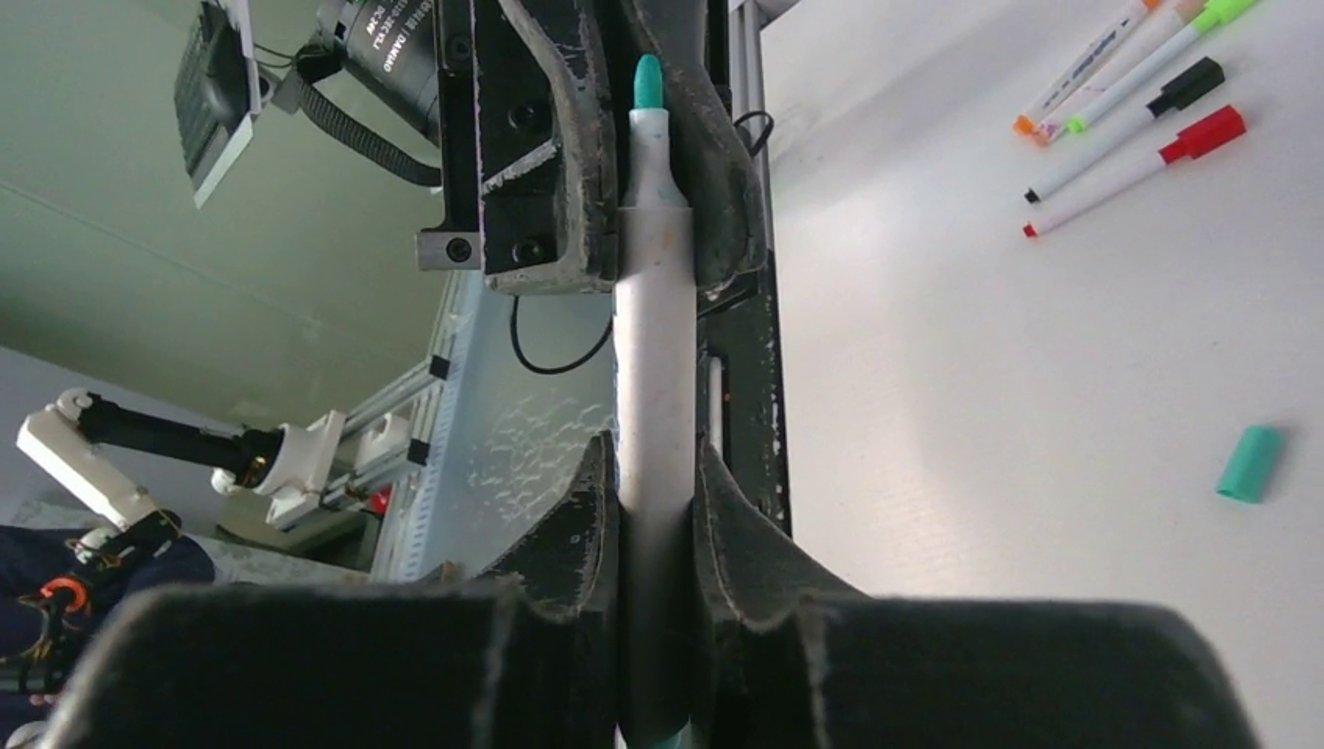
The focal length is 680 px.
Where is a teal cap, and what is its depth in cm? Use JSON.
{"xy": [1252, 464], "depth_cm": 26.8}
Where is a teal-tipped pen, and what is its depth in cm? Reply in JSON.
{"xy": [650, 66], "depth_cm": 10.6}
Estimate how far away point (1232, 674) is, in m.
0.252
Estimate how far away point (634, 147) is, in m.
0.100
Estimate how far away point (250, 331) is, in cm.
190.6
